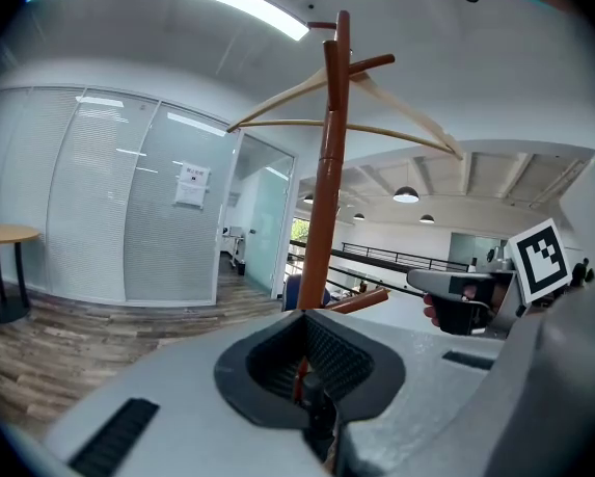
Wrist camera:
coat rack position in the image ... (331, 177)
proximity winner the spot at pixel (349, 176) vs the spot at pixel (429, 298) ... The spot at pixel (429, 298)
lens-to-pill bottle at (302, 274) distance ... Can't see any pill bottle
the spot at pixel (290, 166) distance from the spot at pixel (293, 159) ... 13 centimetres
